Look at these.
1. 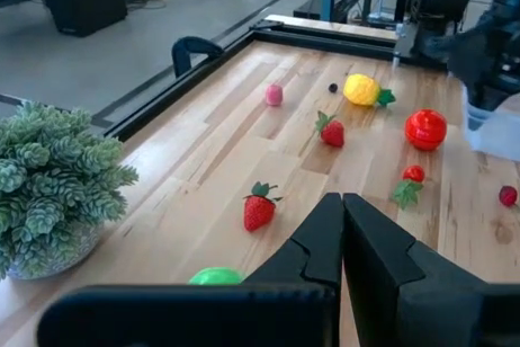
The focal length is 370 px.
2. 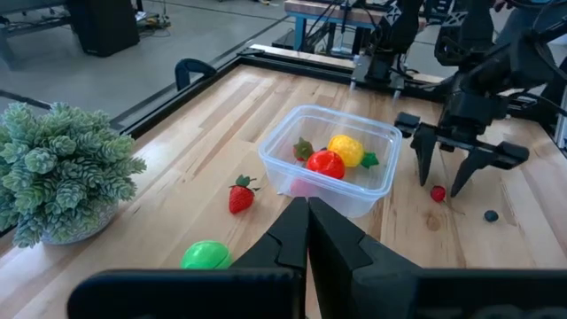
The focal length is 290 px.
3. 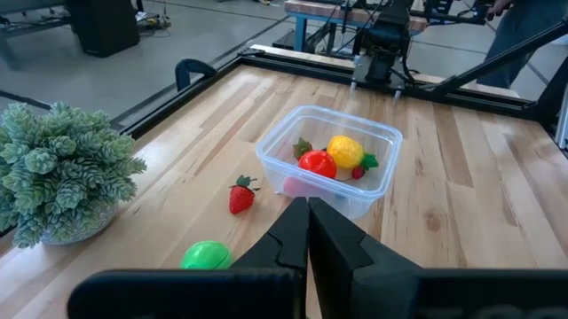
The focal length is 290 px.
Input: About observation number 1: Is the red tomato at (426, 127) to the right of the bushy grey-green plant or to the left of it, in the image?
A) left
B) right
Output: B) right
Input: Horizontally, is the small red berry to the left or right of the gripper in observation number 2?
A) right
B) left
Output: A) right
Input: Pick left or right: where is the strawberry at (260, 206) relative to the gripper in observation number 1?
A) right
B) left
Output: B) left
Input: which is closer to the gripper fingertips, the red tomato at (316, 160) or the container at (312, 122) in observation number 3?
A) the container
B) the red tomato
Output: B) the red tomato
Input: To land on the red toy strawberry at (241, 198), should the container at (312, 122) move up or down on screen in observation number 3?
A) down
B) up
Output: A) down
